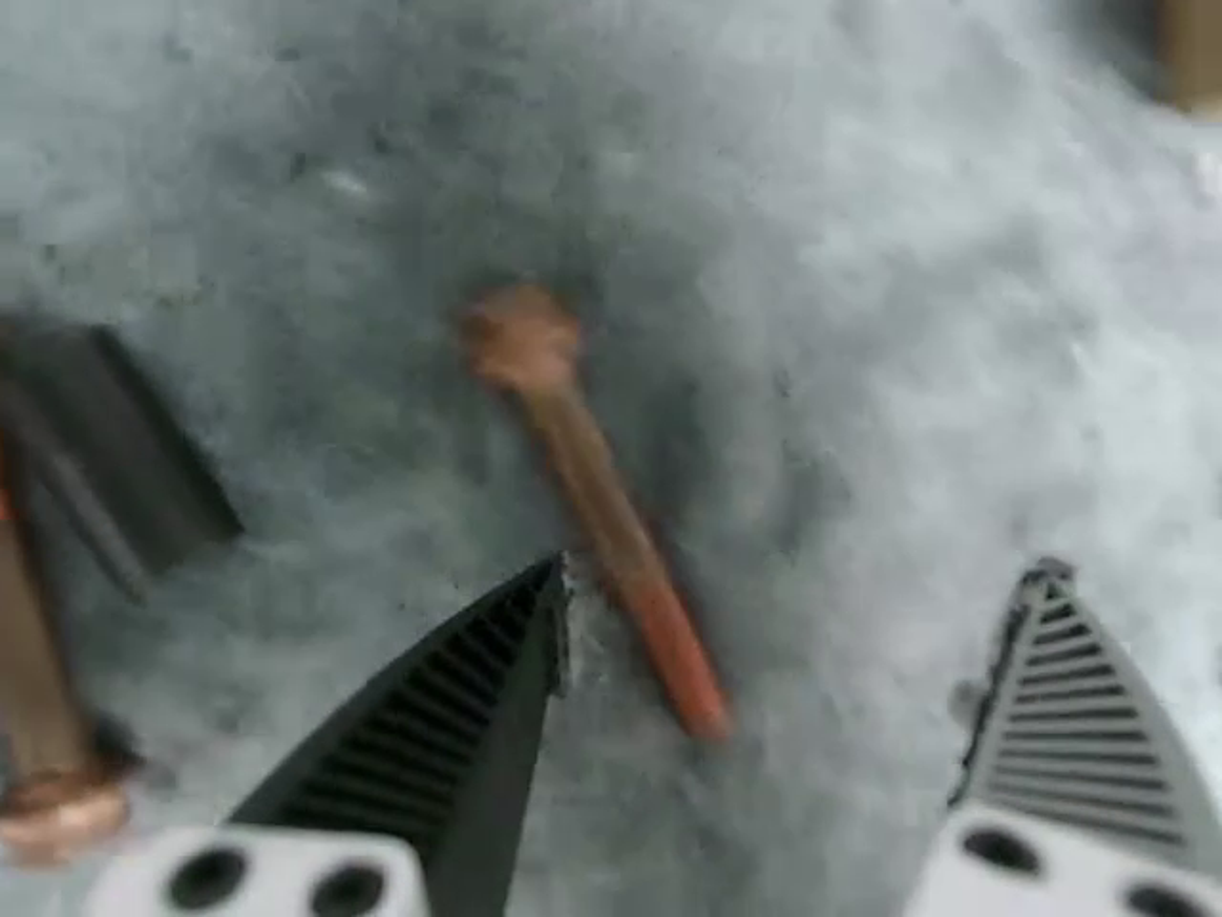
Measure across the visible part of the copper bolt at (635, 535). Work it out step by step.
Actual span ≈ 6.9 cm
Edge pixels: (493, 293), (717, 675)
Apparent span = √((717 − 493)² + (675 − 293)²) = 443 px
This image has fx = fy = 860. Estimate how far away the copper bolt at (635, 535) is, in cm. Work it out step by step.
Depth = focal length × actual span ÷ apparent span = 860 × 6.9 ÷ 443 = 13.4 cm
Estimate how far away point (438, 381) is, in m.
0.128
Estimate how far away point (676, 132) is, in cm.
13.1
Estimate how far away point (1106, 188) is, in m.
0.143
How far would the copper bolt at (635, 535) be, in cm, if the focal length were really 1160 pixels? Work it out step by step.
Depth = focal length × actual span ÷ apparent span = 1160 × 6.9 ÷ 443 = 18.1 cm
